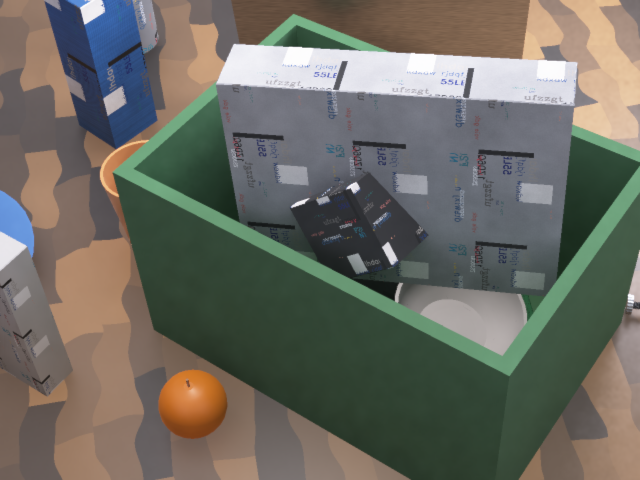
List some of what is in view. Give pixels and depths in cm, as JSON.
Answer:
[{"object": "box", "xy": [419, 144], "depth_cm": 82.5}]

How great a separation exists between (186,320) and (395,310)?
11.19 inches

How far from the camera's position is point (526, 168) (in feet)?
2.691

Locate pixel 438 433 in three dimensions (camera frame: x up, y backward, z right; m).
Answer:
(-0.156, -0.887, 0.096)

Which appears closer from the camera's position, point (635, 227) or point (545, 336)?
point (545, 336)

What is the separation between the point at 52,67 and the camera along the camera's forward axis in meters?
1.383

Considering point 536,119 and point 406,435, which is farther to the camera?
point 406,435

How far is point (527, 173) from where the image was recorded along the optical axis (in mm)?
823

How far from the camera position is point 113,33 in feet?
3.870

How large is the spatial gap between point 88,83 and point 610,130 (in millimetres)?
592

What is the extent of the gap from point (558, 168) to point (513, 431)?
210mm

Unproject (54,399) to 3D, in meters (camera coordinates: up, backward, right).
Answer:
(-0.152, -1.045, -0.252)

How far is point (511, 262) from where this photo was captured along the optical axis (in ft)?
2.924

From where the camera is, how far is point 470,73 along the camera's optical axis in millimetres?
808

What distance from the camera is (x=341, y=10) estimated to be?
1.186 metres

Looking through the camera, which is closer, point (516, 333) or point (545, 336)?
point (545, 336)

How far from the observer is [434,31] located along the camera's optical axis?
1199mm

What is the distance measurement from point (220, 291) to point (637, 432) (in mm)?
396
